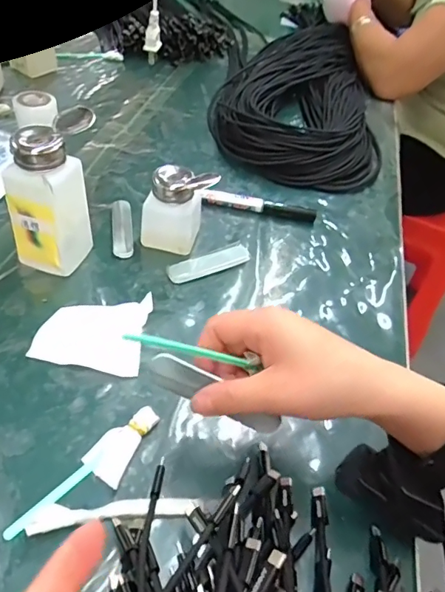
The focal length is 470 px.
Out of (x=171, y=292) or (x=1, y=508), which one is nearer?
(x=1, y=508)

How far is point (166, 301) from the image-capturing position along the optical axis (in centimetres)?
43.3

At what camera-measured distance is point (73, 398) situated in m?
0.353

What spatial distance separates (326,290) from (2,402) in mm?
309

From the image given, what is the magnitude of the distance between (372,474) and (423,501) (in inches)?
1.22

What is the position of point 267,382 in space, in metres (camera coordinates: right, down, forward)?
(0.025, 0.048, 0.260)

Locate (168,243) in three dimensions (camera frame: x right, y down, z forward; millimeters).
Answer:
(-54, -52, 467)

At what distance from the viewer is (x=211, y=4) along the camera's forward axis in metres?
1.063

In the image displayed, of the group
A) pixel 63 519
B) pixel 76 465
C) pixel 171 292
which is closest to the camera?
pixel 63 519

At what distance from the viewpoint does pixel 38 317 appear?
0.400 metres

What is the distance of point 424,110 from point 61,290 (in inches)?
39.02

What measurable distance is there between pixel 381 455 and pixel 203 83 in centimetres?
68.5

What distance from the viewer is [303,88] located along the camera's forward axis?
768mm

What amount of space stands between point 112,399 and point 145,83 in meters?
0.576

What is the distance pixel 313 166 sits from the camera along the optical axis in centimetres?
59.6

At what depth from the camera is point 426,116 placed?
1087 mm

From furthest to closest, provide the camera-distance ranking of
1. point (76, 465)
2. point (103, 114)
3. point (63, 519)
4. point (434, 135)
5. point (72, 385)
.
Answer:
point (434, 135) > point (103, 114) > point (72, 385) > point (76, 465) > point (63, 519)

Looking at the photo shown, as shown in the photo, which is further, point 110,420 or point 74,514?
point 110,420

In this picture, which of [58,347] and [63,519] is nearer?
[63,519]

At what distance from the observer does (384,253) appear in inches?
19.77

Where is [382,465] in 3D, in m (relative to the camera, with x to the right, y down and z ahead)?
(0.100, 0.105, 0.290)

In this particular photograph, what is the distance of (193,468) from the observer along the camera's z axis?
1.088 feet

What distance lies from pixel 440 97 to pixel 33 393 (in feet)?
3.398
